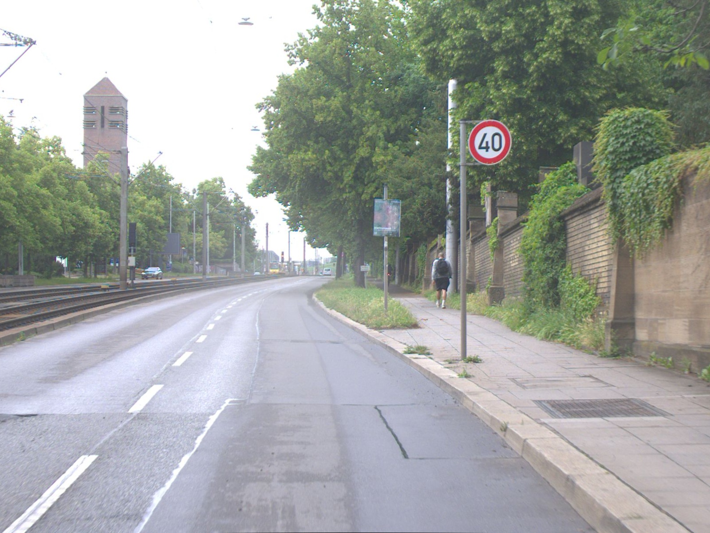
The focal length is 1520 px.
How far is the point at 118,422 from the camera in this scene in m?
13.3

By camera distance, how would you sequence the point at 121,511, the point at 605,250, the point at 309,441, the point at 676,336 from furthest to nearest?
the point at 605,250, the point at 676,336, the point at 309,441, the point at 121,511

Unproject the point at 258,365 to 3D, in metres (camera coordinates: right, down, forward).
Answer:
(-1.26, 1.28, 19.82)

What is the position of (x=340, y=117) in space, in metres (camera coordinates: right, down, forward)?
(-0.73, -7.54, 77.69)

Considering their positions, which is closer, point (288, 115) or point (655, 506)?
point (655, 506)

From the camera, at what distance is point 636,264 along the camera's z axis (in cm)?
2037

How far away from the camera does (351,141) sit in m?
79.8

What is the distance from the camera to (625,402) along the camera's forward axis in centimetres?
1377

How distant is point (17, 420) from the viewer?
13217 millimetres

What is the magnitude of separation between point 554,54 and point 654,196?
74.3 ft

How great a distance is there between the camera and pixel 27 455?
36.3 ft

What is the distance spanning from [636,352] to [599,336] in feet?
5.39

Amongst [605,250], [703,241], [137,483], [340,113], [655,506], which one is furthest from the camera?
[340,113]

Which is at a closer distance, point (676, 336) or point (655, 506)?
point (655, 506)

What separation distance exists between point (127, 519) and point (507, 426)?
4.77 metres

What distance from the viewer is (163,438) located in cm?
1196

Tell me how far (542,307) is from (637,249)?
322 inches

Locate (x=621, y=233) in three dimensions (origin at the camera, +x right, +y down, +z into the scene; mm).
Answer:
(3584, -434, 20440)

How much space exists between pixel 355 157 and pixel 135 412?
64579 mm

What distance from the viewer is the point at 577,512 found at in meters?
8.94

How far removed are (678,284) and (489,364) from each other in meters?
2.56

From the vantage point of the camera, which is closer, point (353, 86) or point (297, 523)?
point (297, 523)

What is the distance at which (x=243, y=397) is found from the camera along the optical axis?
15.4 metres
